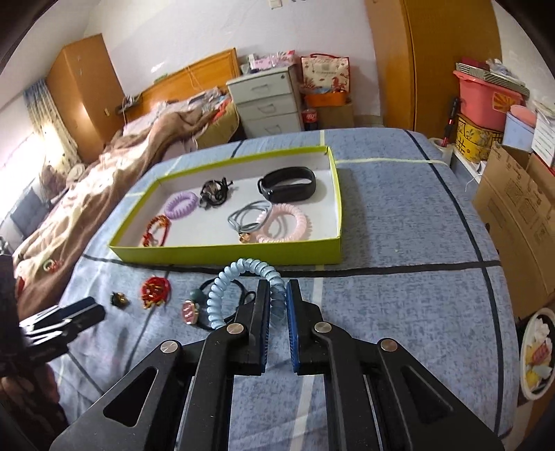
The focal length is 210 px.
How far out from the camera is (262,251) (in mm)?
163

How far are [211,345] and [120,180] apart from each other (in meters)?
0.83

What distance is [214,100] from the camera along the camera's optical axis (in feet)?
4.21

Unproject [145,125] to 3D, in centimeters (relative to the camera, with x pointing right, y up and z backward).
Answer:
(-112.1, 92.5, -141.0)

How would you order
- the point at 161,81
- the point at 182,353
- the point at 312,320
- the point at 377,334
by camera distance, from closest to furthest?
the point at 182,353 → the point at 312,320 → the point at 377,334 → the point at 161,81

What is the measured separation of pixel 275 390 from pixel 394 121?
54.89 inches

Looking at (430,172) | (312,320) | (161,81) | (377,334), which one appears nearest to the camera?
(312,320)

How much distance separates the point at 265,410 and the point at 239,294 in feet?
0.31

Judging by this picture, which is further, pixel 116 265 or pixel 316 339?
pixel 116 265

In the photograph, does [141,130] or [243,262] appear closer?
[243,262]

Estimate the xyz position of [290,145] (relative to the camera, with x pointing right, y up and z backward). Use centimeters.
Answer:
(2.3, 14.0, -32.0)

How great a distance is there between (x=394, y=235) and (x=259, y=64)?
5.167 feet

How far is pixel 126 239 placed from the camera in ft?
0.80

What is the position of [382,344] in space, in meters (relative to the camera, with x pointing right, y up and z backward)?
(0.038, -0.040, -0.062)

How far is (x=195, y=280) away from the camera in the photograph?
18.7 centimetres

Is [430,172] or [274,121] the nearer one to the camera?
[430,172]

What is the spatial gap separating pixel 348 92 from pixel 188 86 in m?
1.30

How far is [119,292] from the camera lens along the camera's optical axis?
0.20m

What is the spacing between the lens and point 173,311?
0.17m

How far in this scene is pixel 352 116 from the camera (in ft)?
4.29

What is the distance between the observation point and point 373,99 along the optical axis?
1315 millimetres

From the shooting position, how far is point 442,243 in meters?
0.15

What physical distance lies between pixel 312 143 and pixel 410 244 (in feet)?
0.73
